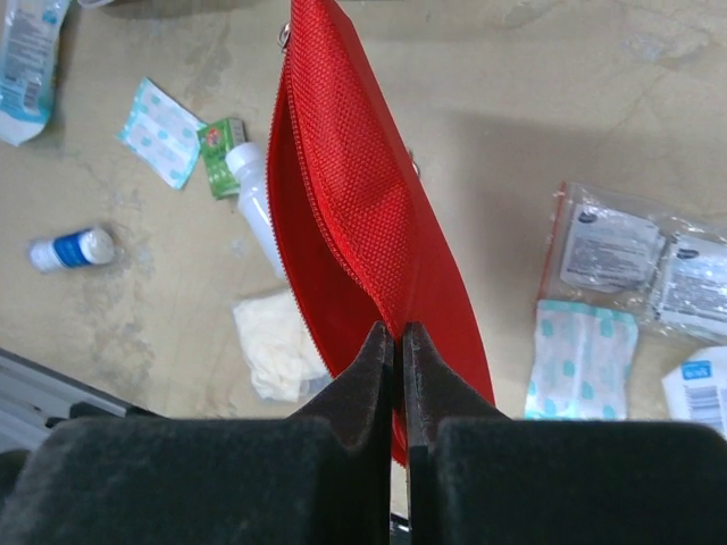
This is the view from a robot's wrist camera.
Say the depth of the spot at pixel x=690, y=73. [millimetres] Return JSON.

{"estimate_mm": 270}

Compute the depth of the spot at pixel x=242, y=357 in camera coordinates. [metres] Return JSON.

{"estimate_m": 0.436}

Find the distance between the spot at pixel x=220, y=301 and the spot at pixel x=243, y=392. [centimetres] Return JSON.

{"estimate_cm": 8.2}

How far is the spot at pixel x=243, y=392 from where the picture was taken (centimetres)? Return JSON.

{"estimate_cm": 44.0}

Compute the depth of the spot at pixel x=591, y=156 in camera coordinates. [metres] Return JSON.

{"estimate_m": 0.297}

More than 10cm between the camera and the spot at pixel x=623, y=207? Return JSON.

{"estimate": true}

